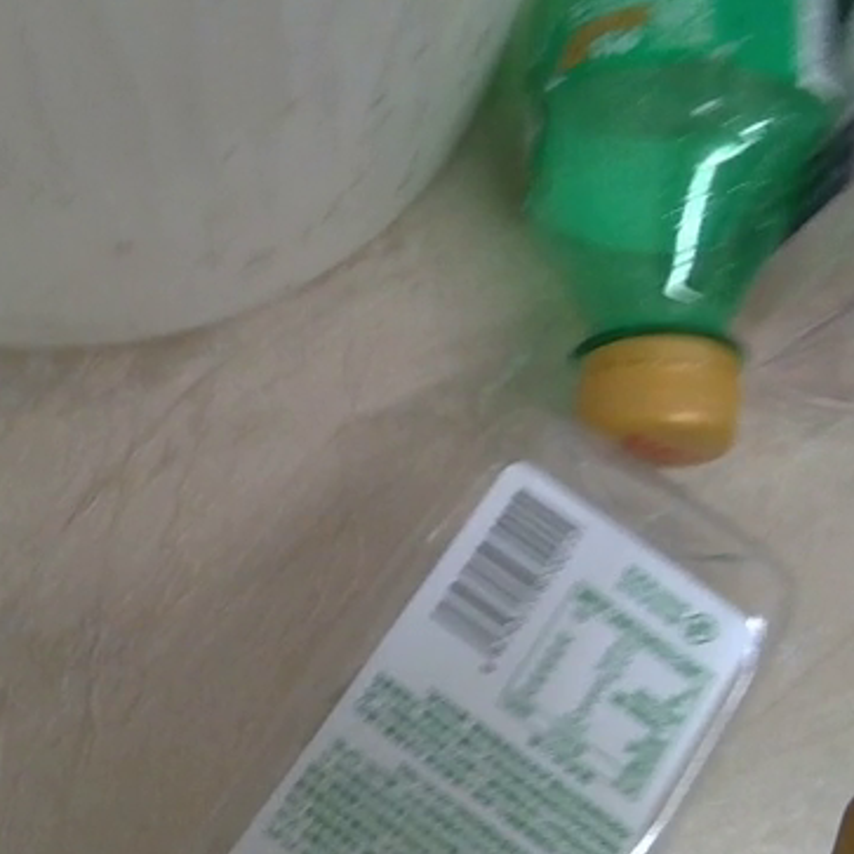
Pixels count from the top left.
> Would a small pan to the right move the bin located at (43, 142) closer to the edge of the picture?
yes
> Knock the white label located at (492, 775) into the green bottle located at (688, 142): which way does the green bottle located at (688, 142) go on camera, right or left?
right
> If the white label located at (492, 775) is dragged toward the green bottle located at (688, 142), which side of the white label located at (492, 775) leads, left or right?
right
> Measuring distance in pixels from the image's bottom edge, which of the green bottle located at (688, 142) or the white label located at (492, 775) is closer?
the white label
